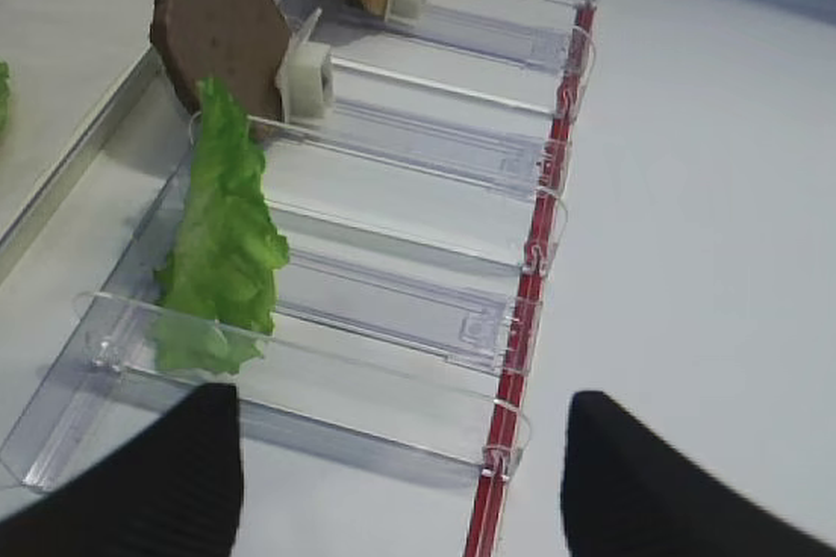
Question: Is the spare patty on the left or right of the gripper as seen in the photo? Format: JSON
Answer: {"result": "left"}

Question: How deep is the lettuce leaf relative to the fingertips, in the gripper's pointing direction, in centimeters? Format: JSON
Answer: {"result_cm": 15.1}

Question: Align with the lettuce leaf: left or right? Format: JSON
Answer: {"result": "left"}

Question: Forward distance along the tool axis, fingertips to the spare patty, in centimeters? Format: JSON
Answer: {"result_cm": 26.6}

